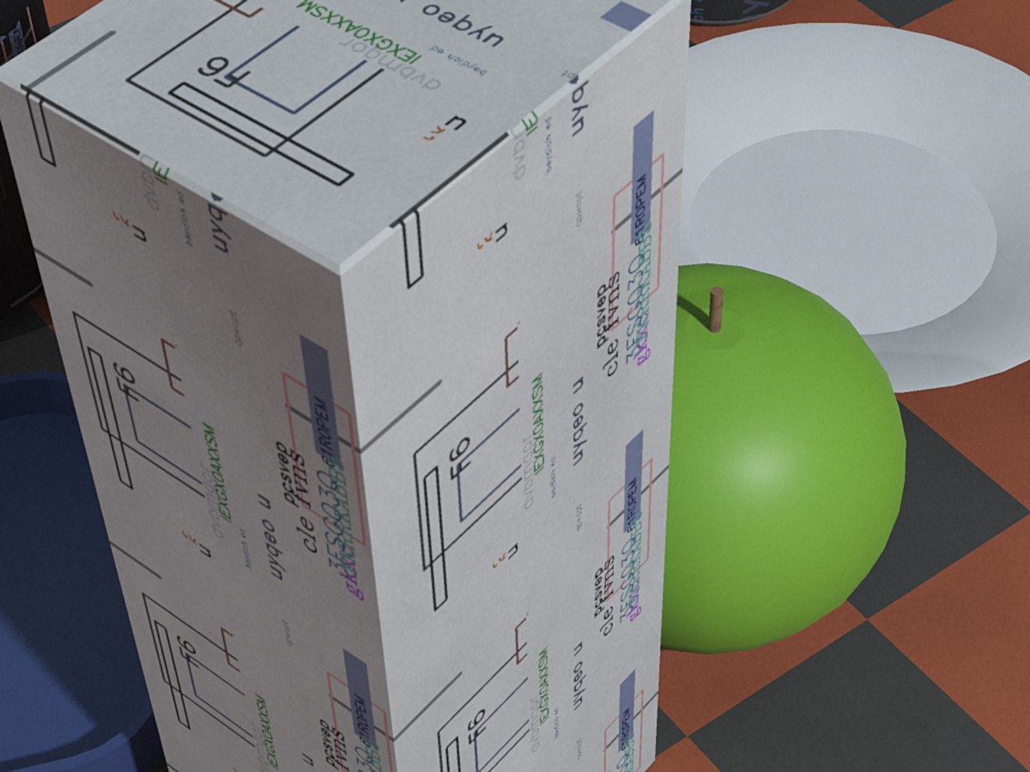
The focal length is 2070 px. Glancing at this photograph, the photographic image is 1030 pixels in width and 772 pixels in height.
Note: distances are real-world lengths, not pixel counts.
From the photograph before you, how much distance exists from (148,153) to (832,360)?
0.180 m

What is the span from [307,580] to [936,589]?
0.193 meters

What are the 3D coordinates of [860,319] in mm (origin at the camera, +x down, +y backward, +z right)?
(-16, -507, 84)

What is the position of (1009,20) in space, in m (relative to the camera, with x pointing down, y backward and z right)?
(-0.105, -0.596, 0.142)

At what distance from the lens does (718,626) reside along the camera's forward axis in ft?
1.337

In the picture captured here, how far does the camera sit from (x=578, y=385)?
0.316m

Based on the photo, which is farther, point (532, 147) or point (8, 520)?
point (8, 520)

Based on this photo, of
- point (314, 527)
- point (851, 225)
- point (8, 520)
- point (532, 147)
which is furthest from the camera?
point (851, 225)

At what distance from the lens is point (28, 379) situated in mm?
485

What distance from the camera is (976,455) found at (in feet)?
1.579

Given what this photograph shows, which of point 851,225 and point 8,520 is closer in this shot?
point 8,520

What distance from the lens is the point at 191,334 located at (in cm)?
28.5

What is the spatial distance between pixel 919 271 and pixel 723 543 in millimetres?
150

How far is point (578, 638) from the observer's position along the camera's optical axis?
0.362 m

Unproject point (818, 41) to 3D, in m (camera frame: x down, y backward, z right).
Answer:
(-0.094, -0.566, 0.083)

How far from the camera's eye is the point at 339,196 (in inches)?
10.18

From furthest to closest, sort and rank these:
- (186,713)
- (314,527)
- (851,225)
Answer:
(851,225) → (186,713) → (314,527)

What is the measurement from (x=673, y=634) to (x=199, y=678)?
0.332 feet

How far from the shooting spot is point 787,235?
1.735ft

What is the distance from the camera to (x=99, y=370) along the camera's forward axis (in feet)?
1.022

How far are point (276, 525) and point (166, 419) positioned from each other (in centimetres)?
2.3

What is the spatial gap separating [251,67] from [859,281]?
26.9cm

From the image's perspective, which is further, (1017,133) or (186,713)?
(1017,133)
